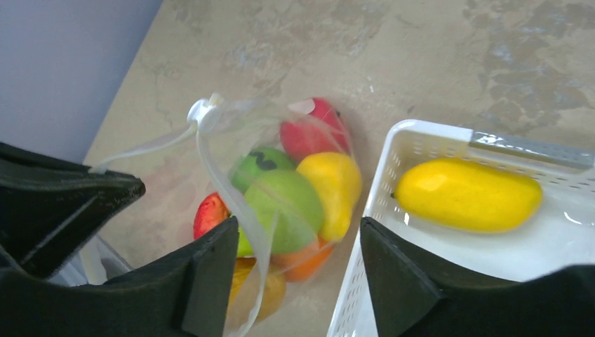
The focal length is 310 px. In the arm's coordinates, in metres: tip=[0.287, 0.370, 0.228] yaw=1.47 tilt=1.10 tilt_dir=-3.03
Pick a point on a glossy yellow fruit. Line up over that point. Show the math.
Glossy yellow fruit: at (465, 196)
Where the gripper would land: (373, 239)
Error right in the picture ≈ 0.091 m
Error up in the picture ≈ 0.033 m
Picture right, in the arm's axes = (cos(yaw), sin(yaw)) = (cos(1.47), sin(1.47)) = (0.101, 0.995)
Picture up, in the arm's axes = (-sin(yaw), cos(yaw)) = (-0.995, 0.101)
Move = error right × picture right + error up × picture up = 0.091 × (0.101, 0.995) + 0.033 × (-0.995, 0.101) = (-0.024, 0.094) m
Target = tip + move = (0.287, 0.370) + (-0.024, 0.094) = (0.263, 0.464) m
Distance to move = √((-0.024)² + 0.094²) = 0.097 m
Already lined up (within 0.02 m)? 0.097 ≥ 0.02, so no
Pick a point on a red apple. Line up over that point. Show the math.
Red apple: at (311, 137)
Where the gripper would land: (373, 239)
Error right in the picture ≈ -0.044 m
Error up in the picture ≈ 0.099 m
Picture right, in the arm's axes = (cos(yaw), sin(yaw)) = (cos(1.47), sin(1.47)) = (0.101, 0.995)
Picture up, in the arm's axes = (-sin(yaw), cos(yaw)) = (-0.995, 0.101)
Move = error right × picture right + error up × picture up = -0.044 × (0.101, 0.995) + 0.099 × (-0.995, 0.101) = (-0.103, -0.034) m
Target = tip + move = (0.287, 0.370) + (-0.103, -0.034) = (0.184, 0.336) m
Distance to move = √((-0.103)² + (-0.034)²) = 0.108 m
Already lined up (within 0.02 m)? 0.108 ≥ 0.02, so no
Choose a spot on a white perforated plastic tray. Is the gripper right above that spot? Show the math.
White perforated plastic tray: at (515, 255)
Where the gripper would land: (373, 239)
Error right in the picture ≈ 0.132 m
Error up in the picture ≈ -0.018 m
Picture right, in the arm's axes = (cos(yaw), sin(yaw)) = (cos(1.47), sin(1.47)) = (0.101, 0.995)
Picture up, in the arm's axes = (-sin(yaw), cos(yaw)) = (-0.995, 0.101)
Move = error right × picture right + error up × picture up = 0.132 × (0.101, 0.995) + (-0.018) × (-0.995, 0.101) = (0.031, 0.130) m
Target = tip + move = (0.287, 0.370) + (0.031, 0.130) = (0.318, 0.500) m
Distance to move = √(0.031² + 0.130²) = 0.134 m
Lined up (within 0.02 m)? 0.134 ≥ 0.02, so no
